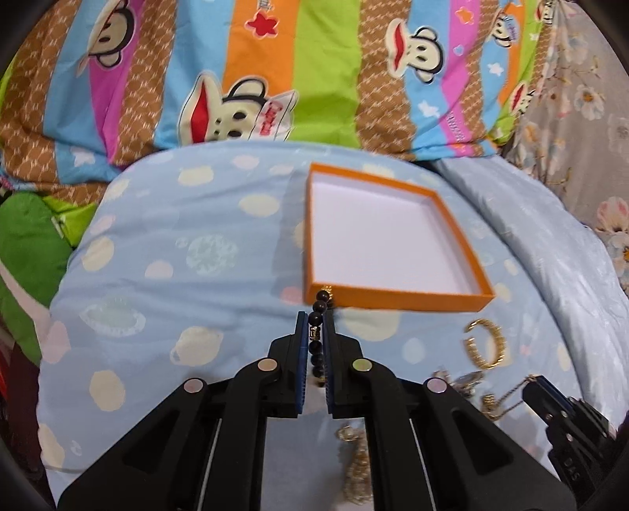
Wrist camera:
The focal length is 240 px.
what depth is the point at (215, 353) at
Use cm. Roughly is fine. 16 cm from the camera.
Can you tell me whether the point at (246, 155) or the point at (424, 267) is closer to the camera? Closer: the point at (424, 267)
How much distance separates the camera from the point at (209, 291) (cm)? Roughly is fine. The point at (209, 291) sits about 19 cm away.
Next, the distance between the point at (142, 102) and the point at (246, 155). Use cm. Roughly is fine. About 26 cm, straight-line.
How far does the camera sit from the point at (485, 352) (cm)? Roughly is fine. Looks like 20 cm.
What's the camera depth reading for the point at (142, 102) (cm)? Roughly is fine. Its depth is about 31 cm.
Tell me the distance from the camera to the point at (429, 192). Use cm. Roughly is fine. That's 35 cm.
